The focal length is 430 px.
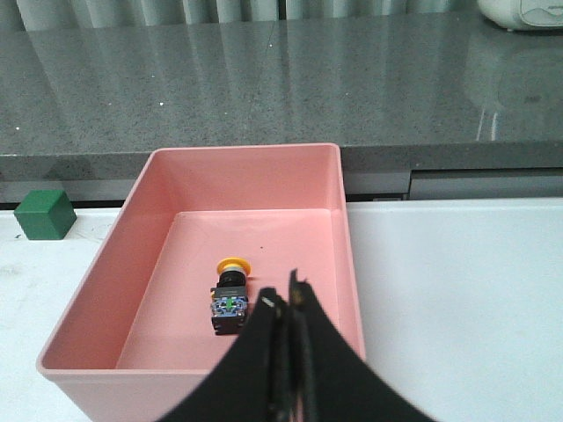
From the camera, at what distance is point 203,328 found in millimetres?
449

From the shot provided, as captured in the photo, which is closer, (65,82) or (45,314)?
(45,314)

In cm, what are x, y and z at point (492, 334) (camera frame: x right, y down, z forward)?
(20.8, 13.1, 42.7)

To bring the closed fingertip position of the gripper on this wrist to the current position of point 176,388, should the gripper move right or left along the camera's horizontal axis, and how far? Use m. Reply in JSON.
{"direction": "left", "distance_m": 0.077}

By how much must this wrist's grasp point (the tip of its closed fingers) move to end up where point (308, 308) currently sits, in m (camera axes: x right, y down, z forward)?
(0.004, -0.008, -0.019)

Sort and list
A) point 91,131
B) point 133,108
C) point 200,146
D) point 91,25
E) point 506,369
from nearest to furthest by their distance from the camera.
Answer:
point 506,369, point 200,146, point 91,131, point 133,108, point 91,25

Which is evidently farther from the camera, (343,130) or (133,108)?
(133,108)

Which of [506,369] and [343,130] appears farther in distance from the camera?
[343,130]

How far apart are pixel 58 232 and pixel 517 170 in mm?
612

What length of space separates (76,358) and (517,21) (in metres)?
0.91

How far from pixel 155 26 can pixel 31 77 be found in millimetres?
349

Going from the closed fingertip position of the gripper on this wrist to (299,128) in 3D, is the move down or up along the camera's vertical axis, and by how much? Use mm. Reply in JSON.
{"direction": "up", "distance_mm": 132}

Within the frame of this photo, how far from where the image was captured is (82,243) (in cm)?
57.7

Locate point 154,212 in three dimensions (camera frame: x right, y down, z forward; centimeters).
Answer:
(-15.3, 1.4, 53.3)

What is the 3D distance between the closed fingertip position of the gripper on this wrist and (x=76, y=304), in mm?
304

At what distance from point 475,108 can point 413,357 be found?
373 millimetres

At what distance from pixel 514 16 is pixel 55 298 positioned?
35.36 inches

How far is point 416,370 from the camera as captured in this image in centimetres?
40.1

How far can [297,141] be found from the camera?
1.876 ft

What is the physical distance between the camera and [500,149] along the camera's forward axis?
541mm

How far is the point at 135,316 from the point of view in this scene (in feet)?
1.52

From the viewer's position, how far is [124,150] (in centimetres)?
57.8

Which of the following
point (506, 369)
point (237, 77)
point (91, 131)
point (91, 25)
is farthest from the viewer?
point (91, 25)

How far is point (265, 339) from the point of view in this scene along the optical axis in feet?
0.28

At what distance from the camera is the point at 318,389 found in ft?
0.23

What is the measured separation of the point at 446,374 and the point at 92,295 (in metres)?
0.33

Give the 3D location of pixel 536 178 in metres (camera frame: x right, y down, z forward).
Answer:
(0.339, -0.029, 0.576)
